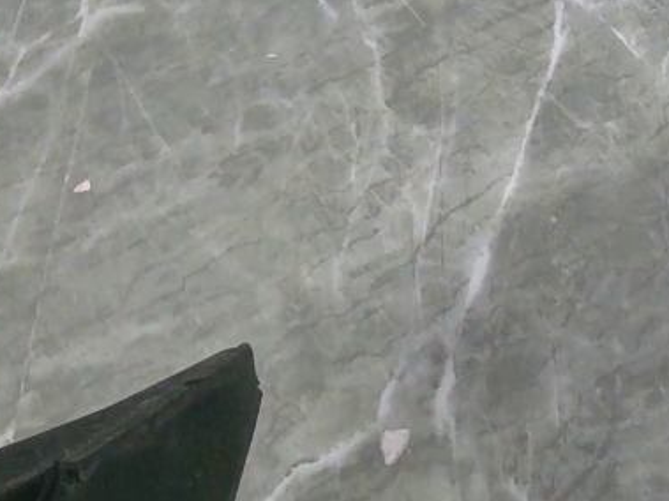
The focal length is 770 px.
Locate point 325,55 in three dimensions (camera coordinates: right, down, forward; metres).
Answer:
(-0.002, -0.068, 0.278)

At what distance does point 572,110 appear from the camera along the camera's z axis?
0.25 m

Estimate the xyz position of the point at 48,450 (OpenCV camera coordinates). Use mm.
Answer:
(-34, 25, 103)

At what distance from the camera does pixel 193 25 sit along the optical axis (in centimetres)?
29.7

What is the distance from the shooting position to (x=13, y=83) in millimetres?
298

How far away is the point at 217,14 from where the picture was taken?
0.30 meters

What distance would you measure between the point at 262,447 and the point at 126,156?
0.11 meters

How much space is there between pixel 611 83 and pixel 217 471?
0.18 meters

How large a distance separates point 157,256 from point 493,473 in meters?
0.12

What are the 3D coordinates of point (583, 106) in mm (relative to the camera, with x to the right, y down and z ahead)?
(82, -48, 245)

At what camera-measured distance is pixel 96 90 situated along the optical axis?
0.29m

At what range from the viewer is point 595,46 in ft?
0.84

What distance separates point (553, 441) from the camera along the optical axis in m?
0.20

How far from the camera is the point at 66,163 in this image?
276 mm

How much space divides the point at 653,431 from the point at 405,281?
83mm

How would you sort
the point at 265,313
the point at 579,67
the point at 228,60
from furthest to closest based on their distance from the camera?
the point at 228,60
the point at 579,67
the point at 265,313

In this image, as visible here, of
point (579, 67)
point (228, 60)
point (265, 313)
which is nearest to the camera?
point (265, 313)

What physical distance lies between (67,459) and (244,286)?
0.461 ft

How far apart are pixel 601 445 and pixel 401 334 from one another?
64mm

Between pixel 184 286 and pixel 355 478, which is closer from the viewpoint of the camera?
pixel 355 478

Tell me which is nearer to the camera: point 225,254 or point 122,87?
point 225,254

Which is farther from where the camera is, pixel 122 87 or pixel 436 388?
pixel 122 87

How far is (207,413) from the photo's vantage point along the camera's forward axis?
0.437 feet
